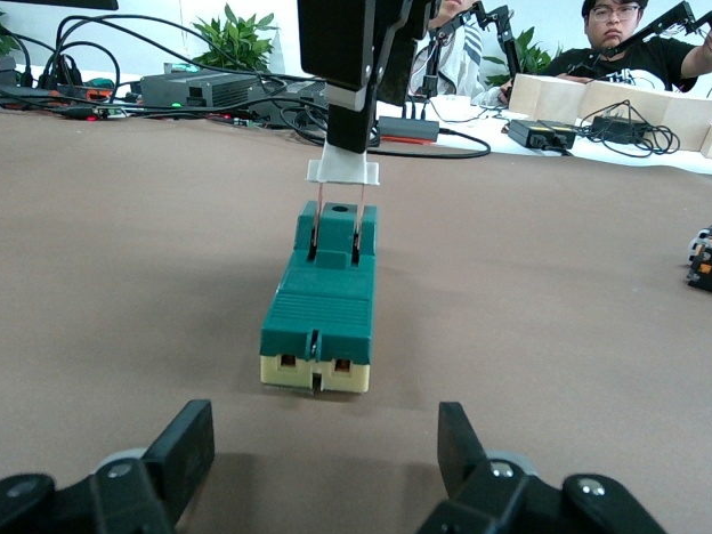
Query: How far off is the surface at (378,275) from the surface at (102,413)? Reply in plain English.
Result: The distance is about 16.2 centimeters.
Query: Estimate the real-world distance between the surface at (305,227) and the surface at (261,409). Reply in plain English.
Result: 9.4 centimeters
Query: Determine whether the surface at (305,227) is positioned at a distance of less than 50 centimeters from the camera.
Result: yes
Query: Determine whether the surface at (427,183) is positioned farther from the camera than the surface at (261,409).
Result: yes
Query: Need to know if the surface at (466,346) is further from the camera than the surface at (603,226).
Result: no
